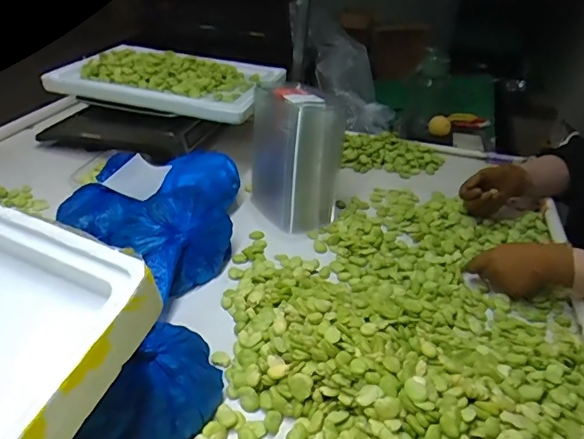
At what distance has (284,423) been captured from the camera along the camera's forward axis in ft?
1.786

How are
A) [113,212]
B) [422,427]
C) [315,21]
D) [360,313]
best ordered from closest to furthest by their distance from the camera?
[422,427]
[360,313]
[113,212]
[315,21]

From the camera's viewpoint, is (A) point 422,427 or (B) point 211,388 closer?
(A) point 422,427

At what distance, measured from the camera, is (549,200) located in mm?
970

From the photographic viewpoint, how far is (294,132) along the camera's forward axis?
80.0cm

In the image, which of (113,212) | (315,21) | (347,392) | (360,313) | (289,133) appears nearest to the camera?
(347,392)

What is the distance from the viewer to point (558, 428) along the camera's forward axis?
0.518 m

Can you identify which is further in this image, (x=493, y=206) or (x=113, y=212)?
(x=493, y=206)

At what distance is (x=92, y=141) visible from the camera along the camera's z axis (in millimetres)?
1037

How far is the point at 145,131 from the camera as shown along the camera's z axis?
0.997 metres

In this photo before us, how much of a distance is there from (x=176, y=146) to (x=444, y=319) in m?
0.596

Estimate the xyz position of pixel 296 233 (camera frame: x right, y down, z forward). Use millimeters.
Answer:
(8, 24, 867)

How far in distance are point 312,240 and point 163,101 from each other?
1.339 ft

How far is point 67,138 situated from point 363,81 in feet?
2.997

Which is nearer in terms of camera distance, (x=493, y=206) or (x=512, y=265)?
(x=512, y=265)

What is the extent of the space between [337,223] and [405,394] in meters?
0.413

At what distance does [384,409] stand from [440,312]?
9.11 inches

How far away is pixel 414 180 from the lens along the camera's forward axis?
3.558 ft

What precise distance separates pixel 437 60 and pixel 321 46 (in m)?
0.392

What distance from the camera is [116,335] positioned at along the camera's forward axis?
40.1 centimetres

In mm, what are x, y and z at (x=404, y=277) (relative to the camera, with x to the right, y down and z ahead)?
(171, 88, 759)

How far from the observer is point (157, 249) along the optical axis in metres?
0.672

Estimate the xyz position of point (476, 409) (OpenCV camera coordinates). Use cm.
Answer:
(18.6, 19.2, 50.4)
